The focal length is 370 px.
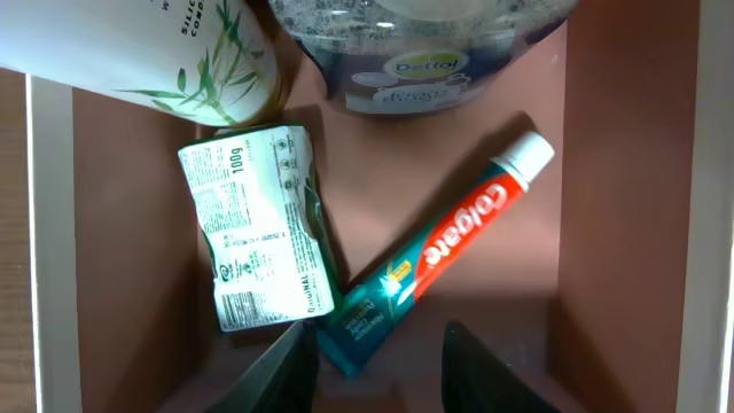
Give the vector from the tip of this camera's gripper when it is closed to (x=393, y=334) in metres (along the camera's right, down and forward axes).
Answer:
(0.013, 0.032, 0.098)

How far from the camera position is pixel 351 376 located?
0.19 meters

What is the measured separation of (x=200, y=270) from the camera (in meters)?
0.19

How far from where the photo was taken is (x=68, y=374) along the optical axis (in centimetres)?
10.9

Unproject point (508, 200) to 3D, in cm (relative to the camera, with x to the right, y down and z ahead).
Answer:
(6.4, -0.3, 17.3)

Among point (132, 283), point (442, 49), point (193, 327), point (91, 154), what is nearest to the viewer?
point (442, 49)

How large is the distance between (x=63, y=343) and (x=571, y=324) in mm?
198

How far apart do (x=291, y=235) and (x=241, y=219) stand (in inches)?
0.89

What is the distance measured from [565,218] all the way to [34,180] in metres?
0.21

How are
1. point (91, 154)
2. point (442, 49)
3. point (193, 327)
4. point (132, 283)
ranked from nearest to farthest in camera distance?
point (442, 49), point (91, 154), point (132, 283), point (193, 327)

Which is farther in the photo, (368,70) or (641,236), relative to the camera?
(641,236)

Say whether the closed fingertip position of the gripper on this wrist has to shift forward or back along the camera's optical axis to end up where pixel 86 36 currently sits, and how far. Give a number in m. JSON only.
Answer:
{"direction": "back", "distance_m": 0.022}

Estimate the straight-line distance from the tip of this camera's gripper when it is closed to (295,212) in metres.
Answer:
0.08

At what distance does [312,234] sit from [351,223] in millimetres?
31

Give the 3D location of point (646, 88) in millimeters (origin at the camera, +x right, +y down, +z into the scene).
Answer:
(95, -41, 127)

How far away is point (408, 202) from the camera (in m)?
0.19

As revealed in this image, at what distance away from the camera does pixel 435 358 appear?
193 millimetres

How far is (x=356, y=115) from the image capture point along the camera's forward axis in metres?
0.19

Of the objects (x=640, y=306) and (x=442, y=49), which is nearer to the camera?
(x=442, y=49)

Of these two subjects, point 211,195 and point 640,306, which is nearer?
point 640,306

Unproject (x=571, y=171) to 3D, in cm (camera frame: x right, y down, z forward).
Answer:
(9.6, -1.7, 17.7)

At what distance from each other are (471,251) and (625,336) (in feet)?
0.24

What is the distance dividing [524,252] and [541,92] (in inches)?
3.18

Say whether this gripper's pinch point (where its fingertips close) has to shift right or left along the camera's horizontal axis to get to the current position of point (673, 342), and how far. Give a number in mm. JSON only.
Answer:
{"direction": "right", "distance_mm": 95}

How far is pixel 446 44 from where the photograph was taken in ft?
0.29

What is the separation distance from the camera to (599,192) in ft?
0.51

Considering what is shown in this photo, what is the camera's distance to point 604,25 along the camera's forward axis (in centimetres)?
15.1
